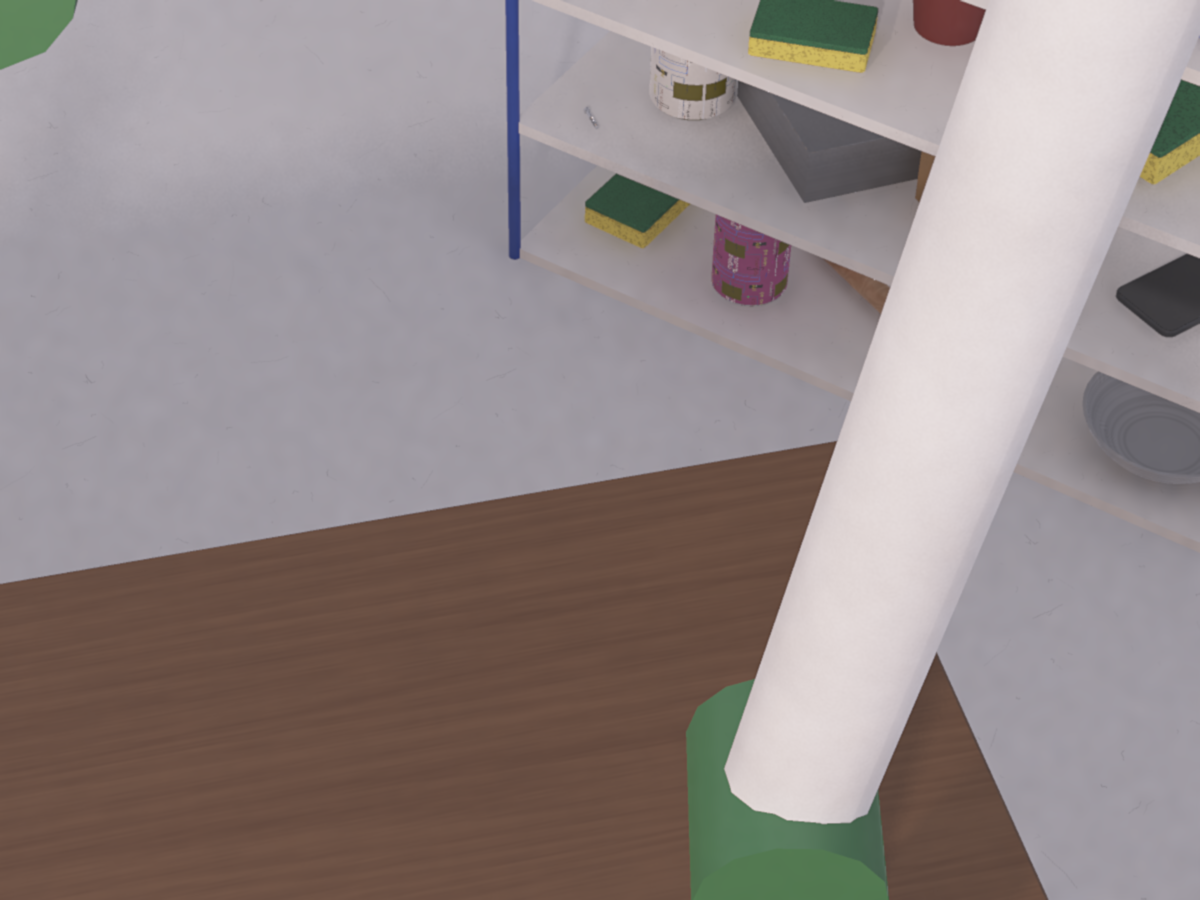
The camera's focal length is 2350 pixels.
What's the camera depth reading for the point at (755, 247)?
2203 millimetres

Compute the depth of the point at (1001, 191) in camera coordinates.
524 millimetres

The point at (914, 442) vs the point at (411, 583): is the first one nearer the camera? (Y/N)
Y

